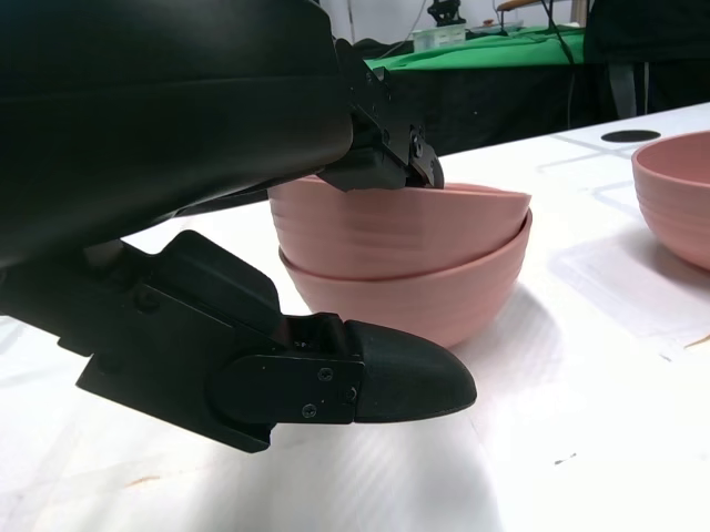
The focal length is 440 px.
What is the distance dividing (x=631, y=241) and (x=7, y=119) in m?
0.314

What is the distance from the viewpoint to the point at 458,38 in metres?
0.922

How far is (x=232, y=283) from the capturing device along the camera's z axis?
0.095 m

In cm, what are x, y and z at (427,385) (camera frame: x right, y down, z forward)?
(1.6, 2.9, 10.8)

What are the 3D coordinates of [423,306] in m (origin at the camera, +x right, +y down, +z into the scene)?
(0.023, 0.015, 0.163)

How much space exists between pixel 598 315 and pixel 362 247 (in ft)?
0.457

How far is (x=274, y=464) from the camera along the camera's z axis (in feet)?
0.547

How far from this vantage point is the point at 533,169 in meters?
0.445

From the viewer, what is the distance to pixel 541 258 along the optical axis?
278 millimetres

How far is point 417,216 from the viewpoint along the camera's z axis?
0.471 feet

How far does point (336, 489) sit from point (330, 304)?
0.066 metres

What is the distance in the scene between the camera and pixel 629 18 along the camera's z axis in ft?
2.367

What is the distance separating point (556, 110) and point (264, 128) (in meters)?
0.918

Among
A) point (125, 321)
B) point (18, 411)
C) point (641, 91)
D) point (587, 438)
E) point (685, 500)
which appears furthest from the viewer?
point (641, 91)

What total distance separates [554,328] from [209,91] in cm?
19.8

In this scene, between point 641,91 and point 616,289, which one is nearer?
point 616,289

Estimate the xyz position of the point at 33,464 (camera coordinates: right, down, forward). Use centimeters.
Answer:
(-13.9, 8.5, 18.5)

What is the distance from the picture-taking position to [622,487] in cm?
13.7

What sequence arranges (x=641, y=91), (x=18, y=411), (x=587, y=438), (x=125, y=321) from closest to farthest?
(x=125, y=321) → (x=587, y=438) → (x=18, y=411) → (x=641, y=91)

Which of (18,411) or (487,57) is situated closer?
(18,411)

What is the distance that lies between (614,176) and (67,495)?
440 mm

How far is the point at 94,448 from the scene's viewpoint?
18.9 cm

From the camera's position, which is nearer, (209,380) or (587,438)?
(209,380)
